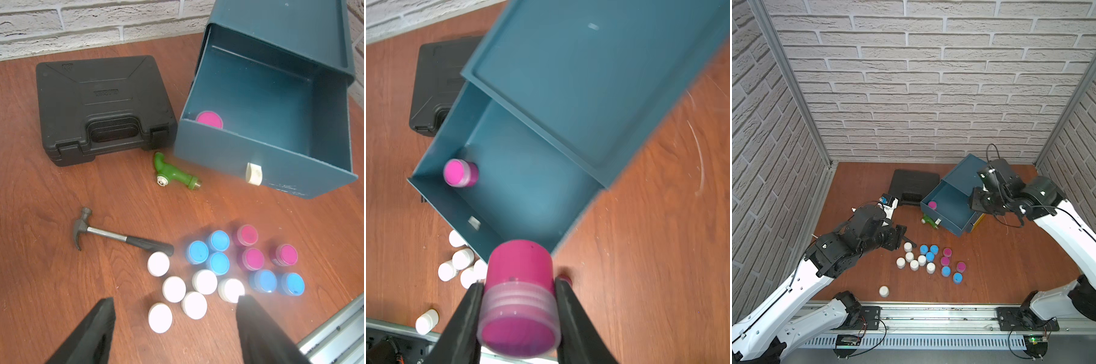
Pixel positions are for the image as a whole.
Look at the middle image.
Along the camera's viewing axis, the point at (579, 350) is 6.6 cm out.
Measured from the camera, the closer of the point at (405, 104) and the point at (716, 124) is the point at (716, 124).
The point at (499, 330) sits 6.5 cm from the camera.
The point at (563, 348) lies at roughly 6.9 cm from the camera.
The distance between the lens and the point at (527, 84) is 19.7 cm.
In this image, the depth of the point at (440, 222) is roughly 43.6 cm.
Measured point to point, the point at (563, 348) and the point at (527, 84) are 19.1 cm apart.
